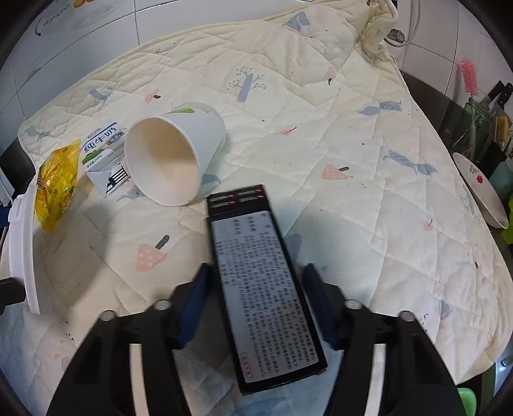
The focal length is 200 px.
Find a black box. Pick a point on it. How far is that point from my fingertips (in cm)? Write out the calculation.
Where the fingertips would meet: pixel (257, 272), depth ≈ 12.9 cm
Black box: pixel (263, 288), depth ≈ 9.7 cm
Forward = object depth - fingertip depth = 9.7 - 12.9 = -3.2 cm
Right of the fingertips ≈ 0.3 cm
Down from the fingertips ≈ 0.0 cm
Total distance = sqrt(forward^2 + right^2 + down^2) = sqrt((-3.2)^2 + 0.3^2 + 0.0^2) = 3.2 cm
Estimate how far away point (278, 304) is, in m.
0.092
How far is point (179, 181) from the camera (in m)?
0.170
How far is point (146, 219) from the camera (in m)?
0.148
